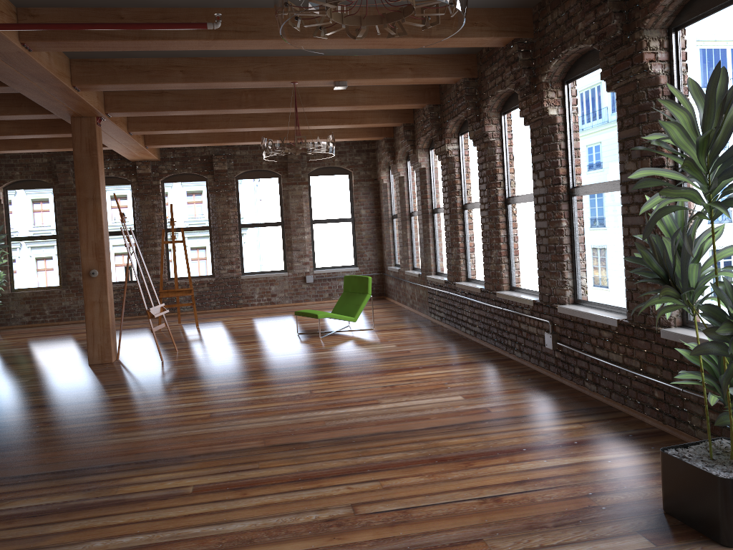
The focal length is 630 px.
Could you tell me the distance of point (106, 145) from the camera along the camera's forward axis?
10.2 meters

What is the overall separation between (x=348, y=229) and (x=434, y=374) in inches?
294

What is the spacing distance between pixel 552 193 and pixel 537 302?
110cm

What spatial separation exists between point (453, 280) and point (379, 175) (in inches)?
192

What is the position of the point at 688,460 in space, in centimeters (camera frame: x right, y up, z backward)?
(156, -104, -306)

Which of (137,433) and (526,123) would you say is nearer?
(137,433)

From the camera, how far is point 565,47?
17.1 feet

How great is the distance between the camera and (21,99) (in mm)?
7723

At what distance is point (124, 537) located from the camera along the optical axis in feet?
10.5

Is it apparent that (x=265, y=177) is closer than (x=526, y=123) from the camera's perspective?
No

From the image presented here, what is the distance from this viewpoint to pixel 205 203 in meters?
13.0

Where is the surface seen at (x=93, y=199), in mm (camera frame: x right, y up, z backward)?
(-3395, 574, -7883)

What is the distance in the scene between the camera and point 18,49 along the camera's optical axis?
5056mm

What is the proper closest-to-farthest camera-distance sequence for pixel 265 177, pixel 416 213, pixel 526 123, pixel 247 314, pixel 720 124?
pixel 720 124
pixel 526 123
pixel 416 213
pixel 247 314
pixel 265 177

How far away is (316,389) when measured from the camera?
5.99m

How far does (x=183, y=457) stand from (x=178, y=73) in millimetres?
4039

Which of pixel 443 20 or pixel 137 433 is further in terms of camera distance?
pixel 137 433

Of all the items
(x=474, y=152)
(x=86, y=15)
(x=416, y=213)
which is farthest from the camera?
(x=416, y=213)

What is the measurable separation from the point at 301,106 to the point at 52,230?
6.94 m

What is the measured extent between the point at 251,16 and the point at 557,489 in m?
4.25

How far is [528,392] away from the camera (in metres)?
5.44

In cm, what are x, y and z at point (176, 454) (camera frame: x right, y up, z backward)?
(-132, -145, -440)

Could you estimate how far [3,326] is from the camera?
12196 mm
